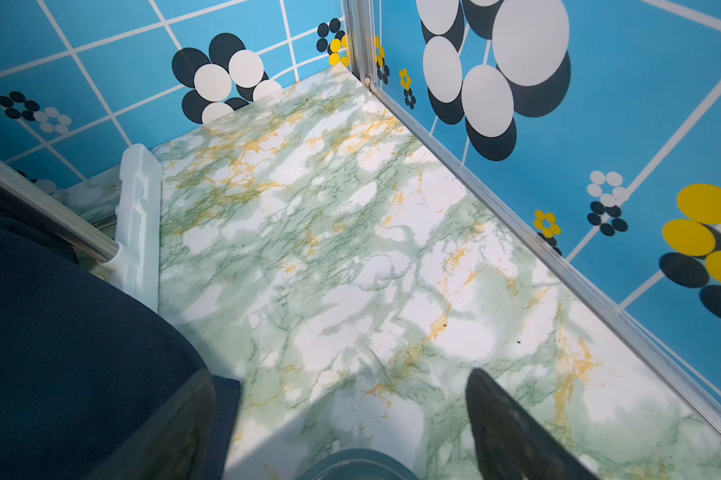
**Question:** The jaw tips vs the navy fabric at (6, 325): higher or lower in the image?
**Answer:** Lower

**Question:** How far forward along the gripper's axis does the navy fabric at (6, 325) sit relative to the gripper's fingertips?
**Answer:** About 6.9 centimeters

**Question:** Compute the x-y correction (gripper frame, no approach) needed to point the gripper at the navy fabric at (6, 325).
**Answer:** 19.9 centimeters left; 4.7 centimeters down

